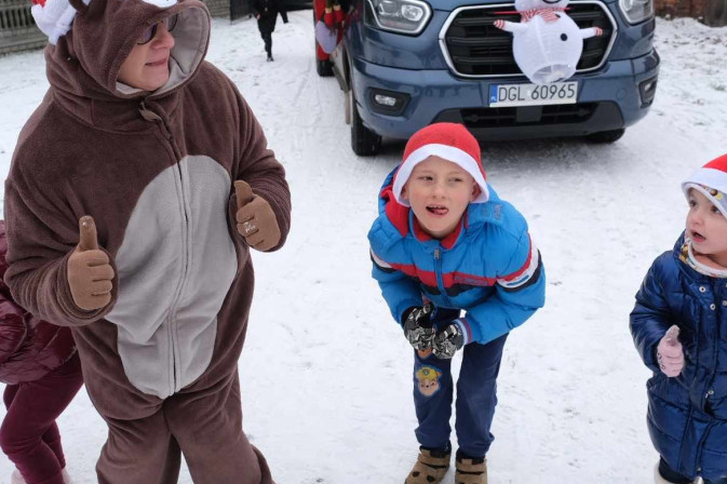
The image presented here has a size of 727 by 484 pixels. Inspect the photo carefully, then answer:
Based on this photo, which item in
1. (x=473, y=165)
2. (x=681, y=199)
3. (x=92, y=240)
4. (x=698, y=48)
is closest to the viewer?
(x=92, y=240)

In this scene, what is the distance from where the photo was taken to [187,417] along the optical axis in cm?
217

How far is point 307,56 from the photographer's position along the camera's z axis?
36.9ft

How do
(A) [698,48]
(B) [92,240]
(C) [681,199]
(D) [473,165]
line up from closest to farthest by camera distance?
(B) [92,240]
(D) [473,165]
(C) [681,199]
(A) [698,48]

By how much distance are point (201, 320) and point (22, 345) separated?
67 centimetres

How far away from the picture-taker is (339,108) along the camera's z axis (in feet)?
26.2

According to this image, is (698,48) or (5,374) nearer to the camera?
(5,374)

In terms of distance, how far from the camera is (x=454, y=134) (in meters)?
2.19

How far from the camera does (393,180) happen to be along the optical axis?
2.35m

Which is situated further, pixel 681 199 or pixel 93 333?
pixel 681 199

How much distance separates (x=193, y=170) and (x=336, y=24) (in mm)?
4593

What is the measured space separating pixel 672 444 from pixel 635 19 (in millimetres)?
3914

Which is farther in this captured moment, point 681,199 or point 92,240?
point 681,199

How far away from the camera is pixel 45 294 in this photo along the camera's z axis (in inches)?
68.9

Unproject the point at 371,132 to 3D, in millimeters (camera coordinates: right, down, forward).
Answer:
(57, -925, 6214)

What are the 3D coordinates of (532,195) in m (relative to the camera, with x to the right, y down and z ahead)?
(1.20, -0.33, 5.30)

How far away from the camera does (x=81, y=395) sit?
327 cm

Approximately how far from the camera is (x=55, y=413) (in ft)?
7.93

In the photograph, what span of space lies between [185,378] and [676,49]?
33.9 ft

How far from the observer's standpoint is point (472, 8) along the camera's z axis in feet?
16.7

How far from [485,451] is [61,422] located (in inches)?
71.7

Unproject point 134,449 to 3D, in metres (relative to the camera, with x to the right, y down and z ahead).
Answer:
(-0.70, 0.64, 2.17)

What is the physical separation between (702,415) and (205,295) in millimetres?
1474
